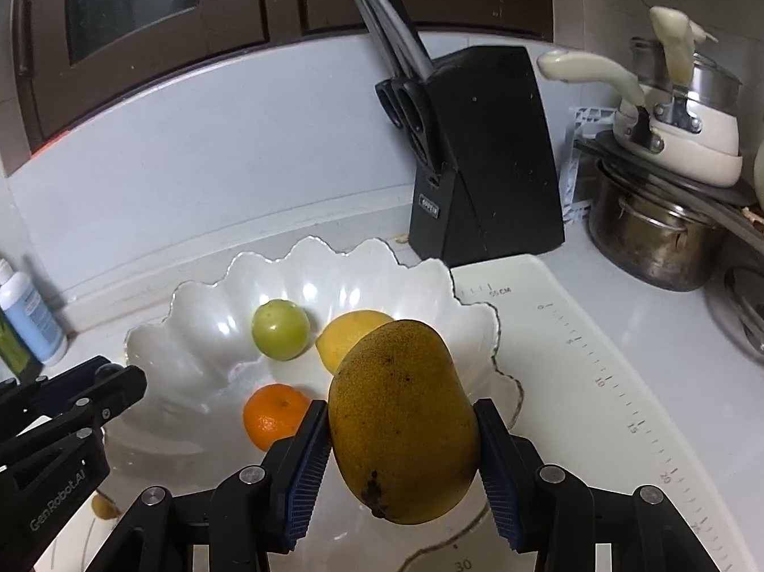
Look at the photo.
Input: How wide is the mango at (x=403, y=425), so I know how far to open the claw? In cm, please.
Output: 4.5 centimetres.
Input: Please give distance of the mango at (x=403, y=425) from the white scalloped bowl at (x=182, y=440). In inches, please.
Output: 8.5 inches.
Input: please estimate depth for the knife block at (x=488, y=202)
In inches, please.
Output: 12.4 inches.
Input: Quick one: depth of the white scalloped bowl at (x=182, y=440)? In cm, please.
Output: 21.8 centimetres.
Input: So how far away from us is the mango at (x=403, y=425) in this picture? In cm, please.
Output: 9.5 centimetres.
